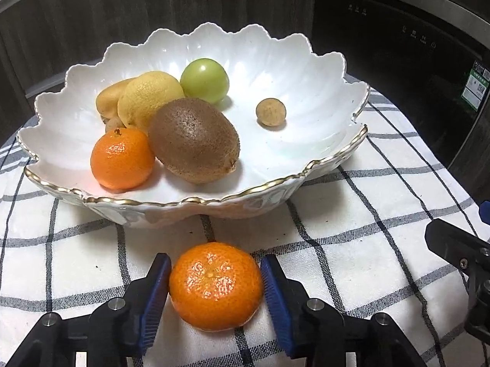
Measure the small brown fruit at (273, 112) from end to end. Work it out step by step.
Physical size ≈ 2.6 cm
Opposite edges: (255, 112), (286, 112)
Apparent size = 286 − 255 = 31 px
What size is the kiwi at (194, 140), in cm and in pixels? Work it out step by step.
Physical size ≈ 4.8 cm
Opposite edges: (166, 168), (223, 114)
Apparent size = √((223 − 166)² + (168 − 114)²) = 79 px
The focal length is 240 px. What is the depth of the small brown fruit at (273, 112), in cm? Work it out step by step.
Depth = focal length × physical size ÷ apparent size = 240 × 2.6 ÷ 31 = 20.1 cm
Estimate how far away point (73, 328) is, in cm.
6.3
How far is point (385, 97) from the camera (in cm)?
26.2
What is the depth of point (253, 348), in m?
0.105
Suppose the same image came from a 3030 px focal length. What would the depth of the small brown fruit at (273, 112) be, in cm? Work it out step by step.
Depth = focal length × physical size ÷ apparent size = 3030 × 2.6 ÷ 31 = 254.1 cm
